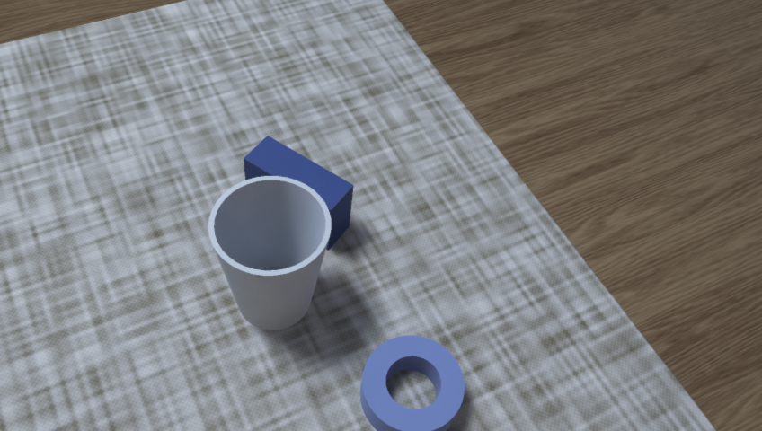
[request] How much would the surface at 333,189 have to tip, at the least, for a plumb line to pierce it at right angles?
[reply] About 0 deg
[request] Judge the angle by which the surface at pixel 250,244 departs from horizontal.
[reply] About 83 deg
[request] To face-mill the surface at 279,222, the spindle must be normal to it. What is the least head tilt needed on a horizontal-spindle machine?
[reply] About 7 deg
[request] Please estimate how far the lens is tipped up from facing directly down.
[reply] About 36 deg
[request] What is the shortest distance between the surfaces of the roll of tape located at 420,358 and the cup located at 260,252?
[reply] About 0.05m
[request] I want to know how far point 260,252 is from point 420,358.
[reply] About 0.12m
